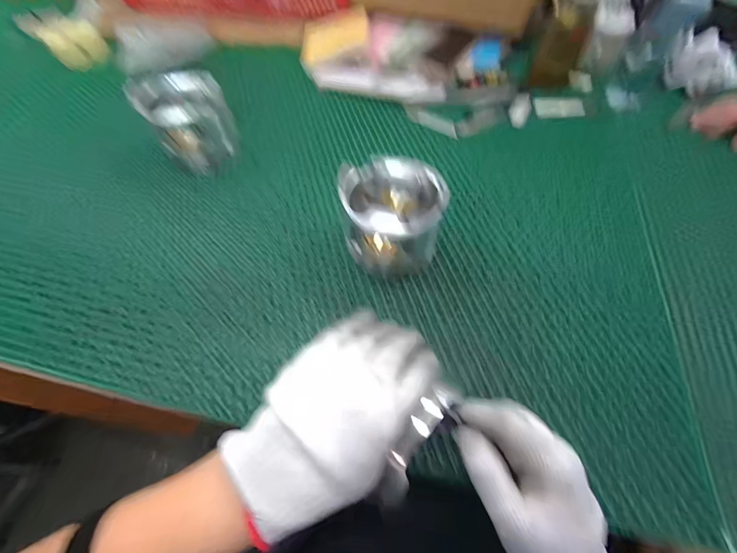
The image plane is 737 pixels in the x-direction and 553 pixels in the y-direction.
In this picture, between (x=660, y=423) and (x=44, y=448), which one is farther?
(x=44, y=448)

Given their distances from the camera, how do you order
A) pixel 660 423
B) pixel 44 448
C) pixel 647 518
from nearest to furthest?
pixel 647 518 < pixel 660 423 < pixel 44 448

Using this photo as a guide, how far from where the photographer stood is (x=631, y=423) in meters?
0.305

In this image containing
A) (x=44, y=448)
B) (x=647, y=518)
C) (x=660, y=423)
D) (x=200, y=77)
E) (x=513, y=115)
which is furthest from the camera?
(x=44, y=448)

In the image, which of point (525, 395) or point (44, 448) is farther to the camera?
point (44, 448)

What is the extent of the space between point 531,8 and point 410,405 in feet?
2.456

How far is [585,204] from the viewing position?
0.453 meters

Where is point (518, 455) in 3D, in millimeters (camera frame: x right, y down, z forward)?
(92, 110, 195)

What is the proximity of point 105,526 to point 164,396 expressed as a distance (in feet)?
0.516

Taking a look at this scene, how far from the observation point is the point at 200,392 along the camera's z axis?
0.328 m

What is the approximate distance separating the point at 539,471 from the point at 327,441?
126mm

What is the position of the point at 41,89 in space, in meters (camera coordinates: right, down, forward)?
(-0.654, -0.374, 0.638)

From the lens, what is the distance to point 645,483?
28.2cm

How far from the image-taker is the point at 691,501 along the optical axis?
0.273m

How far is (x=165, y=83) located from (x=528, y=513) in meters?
0.626

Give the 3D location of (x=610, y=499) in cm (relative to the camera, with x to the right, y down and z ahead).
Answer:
(21.2, 19.5, 27.8)

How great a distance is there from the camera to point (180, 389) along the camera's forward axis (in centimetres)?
33.1

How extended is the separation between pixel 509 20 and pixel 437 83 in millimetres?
220

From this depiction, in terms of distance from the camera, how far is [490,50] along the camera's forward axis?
635 millimetres

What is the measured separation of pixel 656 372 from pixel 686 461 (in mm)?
79

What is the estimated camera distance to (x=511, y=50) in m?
0.645

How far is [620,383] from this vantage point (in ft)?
1.060

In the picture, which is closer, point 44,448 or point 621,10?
point 621,10
